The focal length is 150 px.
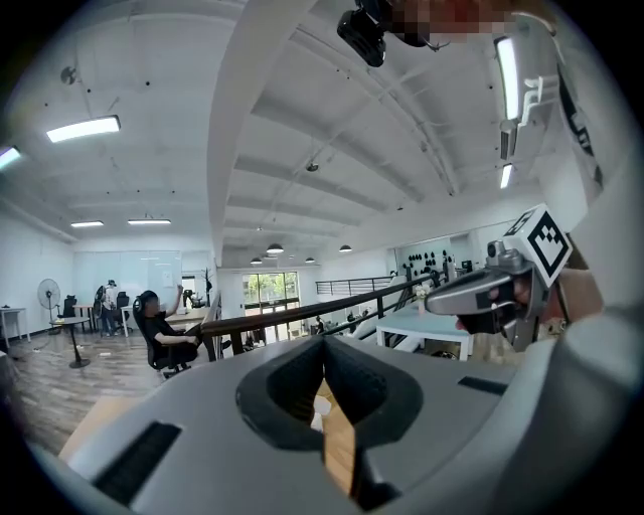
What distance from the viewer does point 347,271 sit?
7197 mm

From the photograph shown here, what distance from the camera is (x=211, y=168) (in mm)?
1000

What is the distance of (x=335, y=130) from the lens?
2.22 m

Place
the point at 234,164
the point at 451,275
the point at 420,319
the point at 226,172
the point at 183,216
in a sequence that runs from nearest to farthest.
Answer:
the point at 226,172, the point at 420,319, the point at 234,164, the point at 183,216, the point at 451,275

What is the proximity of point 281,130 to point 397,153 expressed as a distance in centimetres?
252.7

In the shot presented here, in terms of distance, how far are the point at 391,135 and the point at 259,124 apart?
2.46 m

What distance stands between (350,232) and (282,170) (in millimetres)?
4661

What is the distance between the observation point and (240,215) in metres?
4.98

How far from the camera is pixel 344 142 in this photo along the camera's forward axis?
254.2cm

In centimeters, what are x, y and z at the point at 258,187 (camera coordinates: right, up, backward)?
(-176.3, 200.2, -380.6)

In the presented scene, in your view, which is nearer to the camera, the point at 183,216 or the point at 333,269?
the point at 183,216

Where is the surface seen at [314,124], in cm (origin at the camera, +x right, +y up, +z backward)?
(-12.6, 233.5, -210.4)

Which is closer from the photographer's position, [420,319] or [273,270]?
[420,319]

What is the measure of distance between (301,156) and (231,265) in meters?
5.95

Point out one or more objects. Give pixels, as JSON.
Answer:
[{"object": "container", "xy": [321, 412]}]

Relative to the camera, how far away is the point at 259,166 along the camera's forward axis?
3030 mm

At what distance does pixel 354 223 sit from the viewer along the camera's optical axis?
22.275ft

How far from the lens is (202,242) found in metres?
4.51
